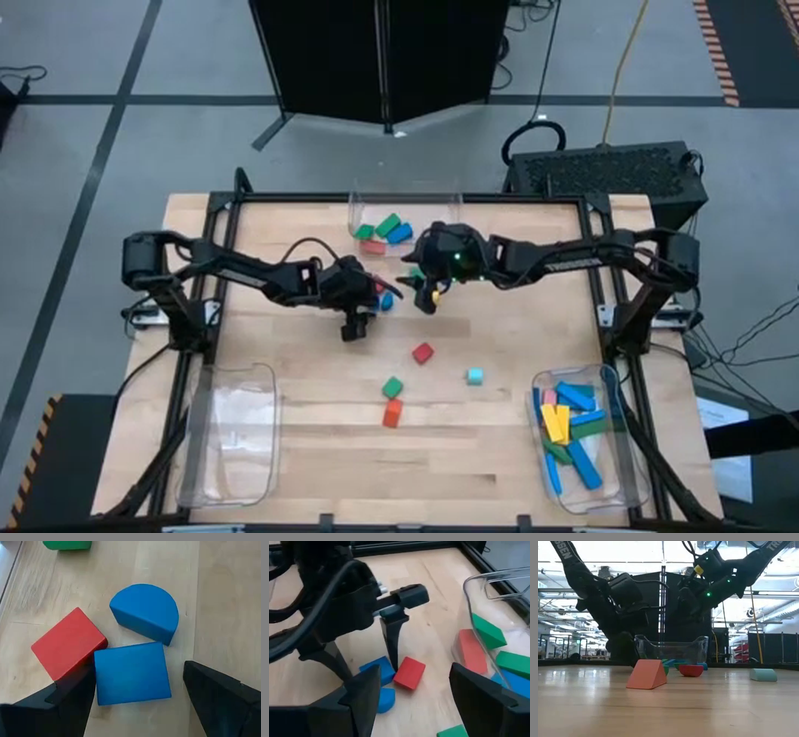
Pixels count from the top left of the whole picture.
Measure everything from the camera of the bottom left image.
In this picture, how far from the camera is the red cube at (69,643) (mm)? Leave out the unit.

98

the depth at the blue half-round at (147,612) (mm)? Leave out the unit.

91

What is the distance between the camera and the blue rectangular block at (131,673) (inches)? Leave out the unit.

3.5

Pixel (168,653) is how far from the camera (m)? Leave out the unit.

0.113

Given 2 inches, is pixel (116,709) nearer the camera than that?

no

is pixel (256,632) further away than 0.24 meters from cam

no

